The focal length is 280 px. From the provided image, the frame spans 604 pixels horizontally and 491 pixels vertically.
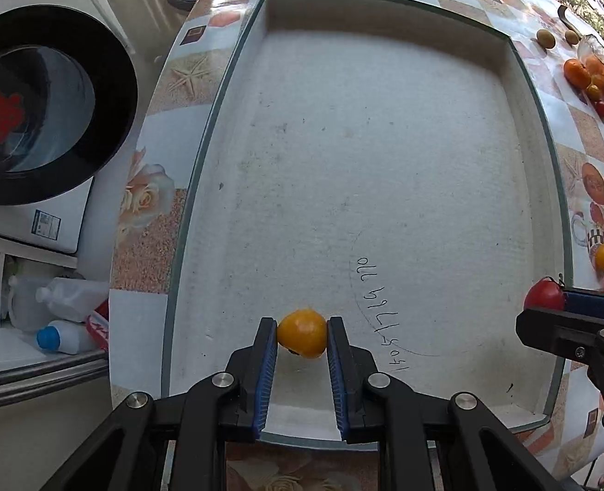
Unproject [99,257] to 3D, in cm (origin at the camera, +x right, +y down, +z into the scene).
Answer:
(-61.5, 3.3, 70.9)

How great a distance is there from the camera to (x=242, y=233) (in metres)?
0.149

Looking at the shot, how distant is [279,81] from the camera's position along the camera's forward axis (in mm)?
168

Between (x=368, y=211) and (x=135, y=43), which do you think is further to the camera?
(x=135, y=43)

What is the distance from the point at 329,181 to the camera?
152mm

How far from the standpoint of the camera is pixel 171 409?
67 mm

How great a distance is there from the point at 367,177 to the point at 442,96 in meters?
0.093

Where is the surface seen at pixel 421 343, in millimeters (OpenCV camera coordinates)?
(62, 51, 134)

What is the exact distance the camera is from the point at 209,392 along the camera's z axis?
0.071 m

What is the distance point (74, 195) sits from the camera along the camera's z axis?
66.0cm

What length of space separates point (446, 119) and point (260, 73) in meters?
0.130

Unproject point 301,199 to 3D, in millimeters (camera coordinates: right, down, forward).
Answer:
(0, -25, 151)

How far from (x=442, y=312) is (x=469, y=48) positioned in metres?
0.221

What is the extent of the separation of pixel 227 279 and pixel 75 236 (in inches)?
33.71

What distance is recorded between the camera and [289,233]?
147 mm

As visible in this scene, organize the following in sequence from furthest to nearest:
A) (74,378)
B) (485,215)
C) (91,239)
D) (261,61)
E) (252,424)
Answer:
1. (91,239)
2. (74,378)
3. (261,61)
4. (485,215)
5. (252,424)

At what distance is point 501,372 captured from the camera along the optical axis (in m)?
0.129

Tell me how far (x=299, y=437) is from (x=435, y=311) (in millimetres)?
93

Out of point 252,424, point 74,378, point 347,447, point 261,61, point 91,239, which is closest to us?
point 252,424

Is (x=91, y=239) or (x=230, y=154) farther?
(x=91, y=239)

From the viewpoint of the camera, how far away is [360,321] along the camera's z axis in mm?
137

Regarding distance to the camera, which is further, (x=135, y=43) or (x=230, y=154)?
(x=135, y=43)

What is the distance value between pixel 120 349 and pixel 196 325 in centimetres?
6.2
